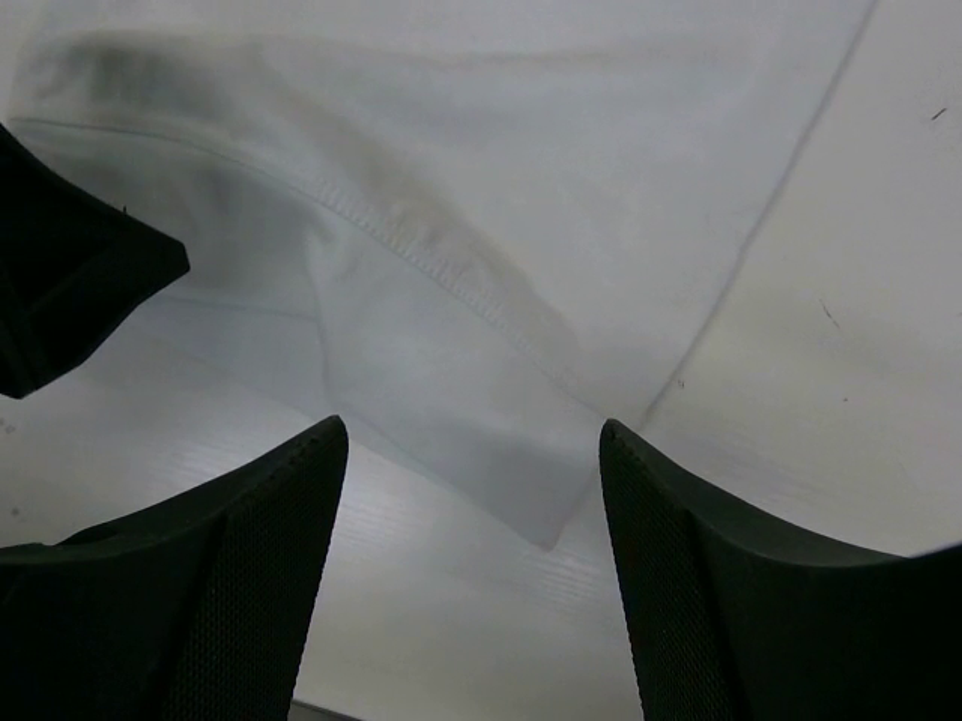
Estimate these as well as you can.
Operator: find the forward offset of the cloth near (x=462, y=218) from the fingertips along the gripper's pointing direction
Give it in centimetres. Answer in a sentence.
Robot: The axial distance from the jaws to the cloth is 13.1 cm.
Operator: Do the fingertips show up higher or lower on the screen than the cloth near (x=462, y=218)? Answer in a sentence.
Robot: In the photo, the fingertips appear lower than the cloth near (x=462, y=218).
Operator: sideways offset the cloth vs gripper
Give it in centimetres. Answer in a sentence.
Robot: The lateral offset of the cloth from the gripper fingertips is 0.9 cm to the left.
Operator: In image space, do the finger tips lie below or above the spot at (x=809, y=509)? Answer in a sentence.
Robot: In the 2D image, the finger tips are above the spot at (x=809, y=509).
